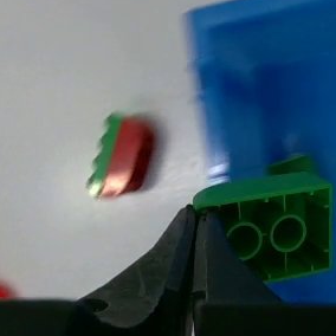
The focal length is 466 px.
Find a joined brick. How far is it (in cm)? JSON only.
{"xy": [123, 155], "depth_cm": 33.7}
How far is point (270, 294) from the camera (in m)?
0.080
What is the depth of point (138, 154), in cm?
33.6
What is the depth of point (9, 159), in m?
0.397
